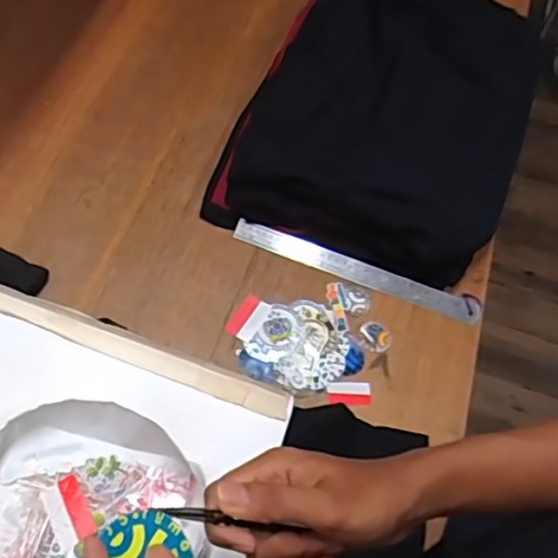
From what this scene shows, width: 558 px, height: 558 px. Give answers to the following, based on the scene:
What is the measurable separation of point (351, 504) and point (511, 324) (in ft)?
4.806

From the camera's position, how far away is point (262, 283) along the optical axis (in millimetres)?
827

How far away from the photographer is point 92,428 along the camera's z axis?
0.542 metres

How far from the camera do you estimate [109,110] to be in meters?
0.929

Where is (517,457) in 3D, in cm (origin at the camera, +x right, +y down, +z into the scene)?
(14.9, 11.2, 42.0)

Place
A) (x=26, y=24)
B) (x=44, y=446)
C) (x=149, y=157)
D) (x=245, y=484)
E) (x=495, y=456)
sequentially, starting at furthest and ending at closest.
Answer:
1. (x=26, y=24)
2. (x=149, y=157)
3. (x=44, y=446)
4. (x=495, y=456)
5. (x=245, y=484)

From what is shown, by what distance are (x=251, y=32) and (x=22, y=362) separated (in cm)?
71.1

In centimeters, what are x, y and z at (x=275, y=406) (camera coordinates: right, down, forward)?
(-0.5, 11.7, 58.5)

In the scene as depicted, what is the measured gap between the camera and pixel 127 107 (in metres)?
0.936

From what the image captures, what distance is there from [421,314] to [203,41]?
0.556 metres

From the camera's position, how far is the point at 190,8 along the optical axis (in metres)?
1.031

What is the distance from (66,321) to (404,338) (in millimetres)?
425

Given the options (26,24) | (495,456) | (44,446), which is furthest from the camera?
(26,24)

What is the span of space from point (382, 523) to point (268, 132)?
58.2 centimetres

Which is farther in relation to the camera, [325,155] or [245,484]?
[325,155]

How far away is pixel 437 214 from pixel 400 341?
0.167 meters

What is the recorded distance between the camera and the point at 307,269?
33.36 inches

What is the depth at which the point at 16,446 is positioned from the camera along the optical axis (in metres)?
0.529

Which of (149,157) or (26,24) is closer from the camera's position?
(149,157)

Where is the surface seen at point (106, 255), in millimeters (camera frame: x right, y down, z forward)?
(-228, -31, 816)

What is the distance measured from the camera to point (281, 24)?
105.3cm

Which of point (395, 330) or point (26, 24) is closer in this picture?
point (395, 330)

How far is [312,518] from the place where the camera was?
0.366 metres
